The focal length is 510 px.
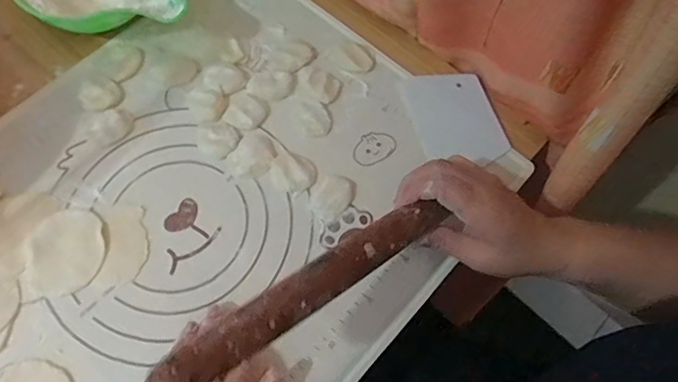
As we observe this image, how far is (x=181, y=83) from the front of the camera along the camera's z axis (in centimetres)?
50.3

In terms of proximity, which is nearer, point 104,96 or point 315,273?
point 315,273

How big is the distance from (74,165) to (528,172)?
16.47 inches

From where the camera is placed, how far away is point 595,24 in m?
0.353

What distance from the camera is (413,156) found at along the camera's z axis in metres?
0.480

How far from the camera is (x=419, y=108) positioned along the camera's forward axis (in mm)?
502

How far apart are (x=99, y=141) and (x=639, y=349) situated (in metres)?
0.519

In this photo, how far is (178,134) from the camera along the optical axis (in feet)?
1.566

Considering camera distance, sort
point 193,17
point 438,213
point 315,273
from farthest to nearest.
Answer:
1. point 193,17
2. point 438,213
3. point 315,273

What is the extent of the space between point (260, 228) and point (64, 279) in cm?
16.4

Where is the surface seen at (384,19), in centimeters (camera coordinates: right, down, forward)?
(4.8, -17.8, 52.8)

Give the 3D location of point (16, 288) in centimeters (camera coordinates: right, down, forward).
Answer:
(-26.1, 7.9, 41.1)

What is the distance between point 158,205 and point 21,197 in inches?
4.65

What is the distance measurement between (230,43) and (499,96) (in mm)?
276

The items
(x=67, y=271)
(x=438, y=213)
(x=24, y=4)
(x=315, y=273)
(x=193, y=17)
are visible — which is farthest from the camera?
(x=193, y=17)

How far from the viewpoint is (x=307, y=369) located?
0.399 m

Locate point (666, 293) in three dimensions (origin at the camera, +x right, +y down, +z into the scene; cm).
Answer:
(24.8, 7.8, 38.4)

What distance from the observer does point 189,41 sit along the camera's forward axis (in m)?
0.523

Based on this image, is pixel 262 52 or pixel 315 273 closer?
pixel 315 273

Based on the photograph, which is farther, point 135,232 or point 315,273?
point 135,232

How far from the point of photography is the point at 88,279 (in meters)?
0.419

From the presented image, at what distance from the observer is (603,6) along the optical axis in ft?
1.103

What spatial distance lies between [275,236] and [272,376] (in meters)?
0.122
